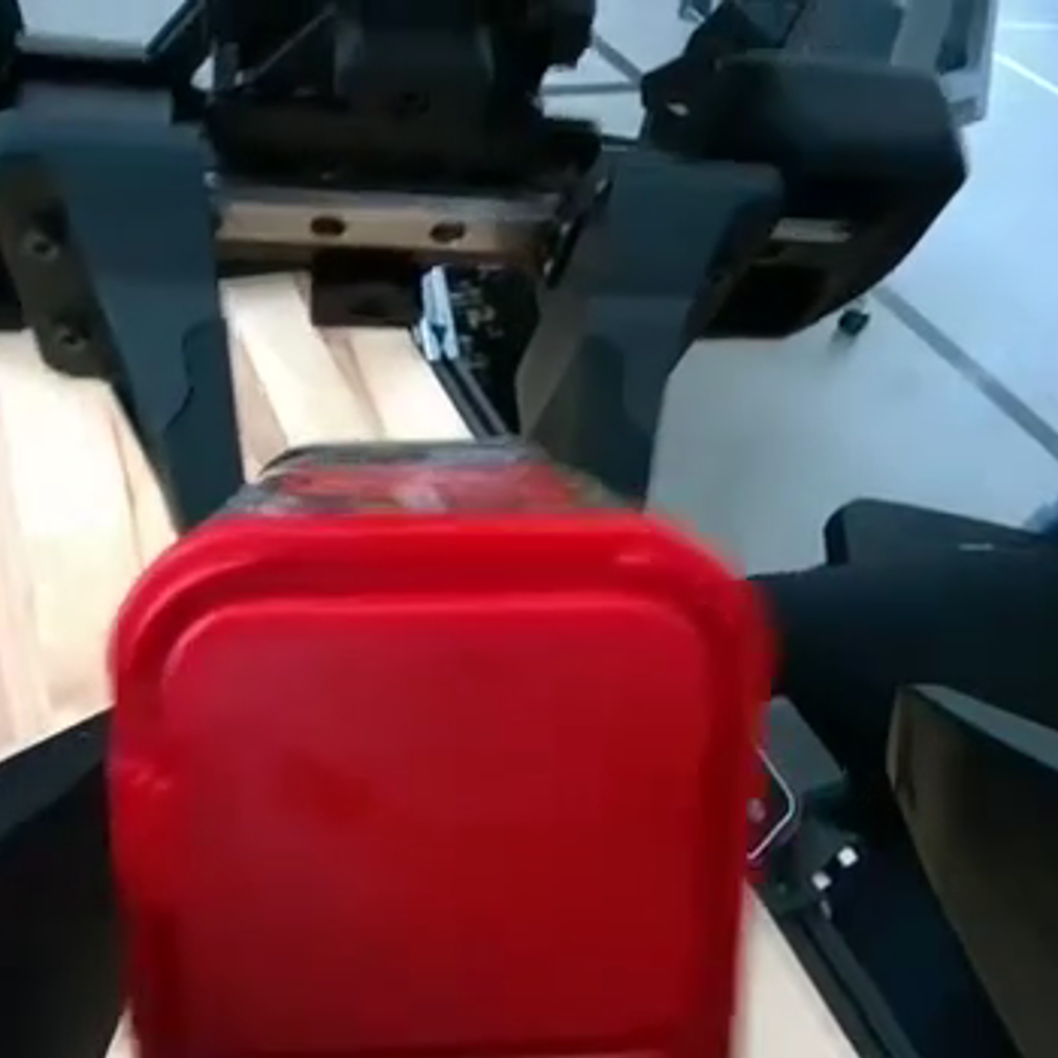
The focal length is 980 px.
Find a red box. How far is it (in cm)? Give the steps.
Location: (439, 696)
Endpoints: (110, 799), (748, 799)
Size in the image = 748 − 110 = 638 px
Actual size ≈ 4.5 cm
Depth = focal length × actual size ÷ size in the image = 980 × 4.5 ÷ 638 = 6.9 cm
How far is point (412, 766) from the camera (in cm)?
6.7
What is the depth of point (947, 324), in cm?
234.9
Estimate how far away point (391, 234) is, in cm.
16.1
